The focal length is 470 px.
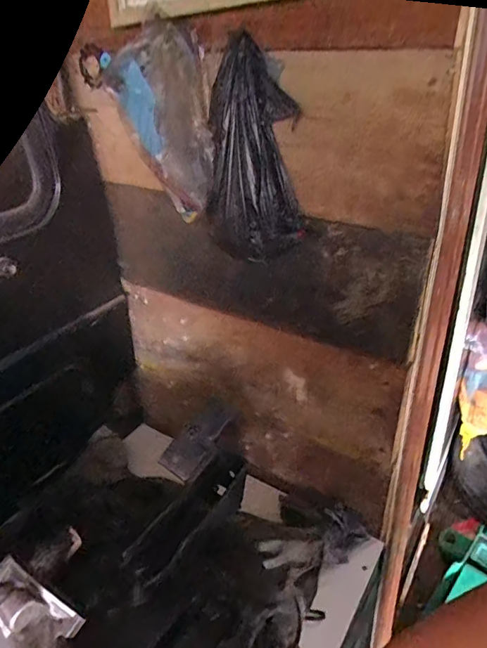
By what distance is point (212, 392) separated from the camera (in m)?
0.878

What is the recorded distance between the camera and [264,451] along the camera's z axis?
2.848 feet

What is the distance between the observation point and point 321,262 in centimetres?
60.4

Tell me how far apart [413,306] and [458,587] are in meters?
1.058

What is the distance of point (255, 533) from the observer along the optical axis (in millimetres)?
734

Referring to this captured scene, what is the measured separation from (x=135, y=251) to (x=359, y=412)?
1.489ft

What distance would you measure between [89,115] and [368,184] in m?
0.455

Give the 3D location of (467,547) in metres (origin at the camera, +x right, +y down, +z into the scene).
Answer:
(0.654, 0.654, 1.382)

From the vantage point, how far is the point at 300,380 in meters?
0.733

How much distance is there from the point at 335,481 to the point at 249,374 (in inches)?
9.58

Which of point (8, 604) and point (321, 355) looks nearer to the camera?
point (8, 604)

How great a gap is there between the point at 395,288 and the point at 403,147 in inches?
6.61

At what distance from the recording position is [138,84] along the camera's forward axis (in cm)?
60.9

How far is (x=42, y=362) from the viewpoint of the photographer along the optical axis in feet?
2.718

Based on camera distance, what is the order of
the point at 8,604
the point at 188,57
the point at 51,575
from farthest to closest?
1. the point at 188,57
2. the point at 51,575
3. the point at 8,604

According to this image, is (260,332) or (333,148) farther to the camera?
(260,332)

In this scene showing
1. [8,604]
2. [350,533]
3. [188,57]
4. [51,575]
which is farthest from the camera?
[350,533]

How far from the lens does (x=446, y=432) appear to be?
1438 millimetres

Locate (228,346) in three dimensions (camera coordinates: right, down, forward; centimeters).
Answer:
(-2.5, 3.7, 79.2)

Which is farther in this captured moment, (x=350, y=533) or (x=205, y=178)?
(x=350, y=533)

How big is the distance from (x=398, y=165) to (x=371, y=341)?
0.760 ft

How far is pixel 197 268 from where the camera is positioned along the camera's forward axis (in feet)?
2.432

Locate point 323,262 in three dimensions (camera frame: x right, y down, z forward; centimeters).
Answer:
(10.2, -7.8, 60.4)
